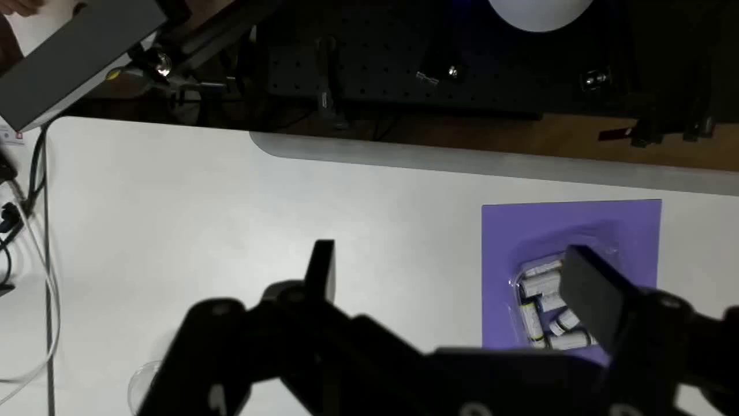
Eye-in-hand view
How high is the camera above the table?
approx. 63.2 cm
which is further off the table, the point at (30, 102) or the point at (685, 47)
the point at (30, 102)
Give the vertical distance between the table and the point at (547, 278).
approx. 3.4 cm
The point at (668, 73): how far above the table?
approx. 4.8 cm
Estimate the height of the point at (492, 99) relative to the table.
approx. 0.0 cm
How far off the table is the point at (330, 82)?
approx. 1.7 cm
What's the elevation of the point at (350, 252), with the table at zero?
approx. 0.0 cm
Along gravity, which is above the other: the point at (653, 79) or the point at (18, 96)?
the point at (18, 96)
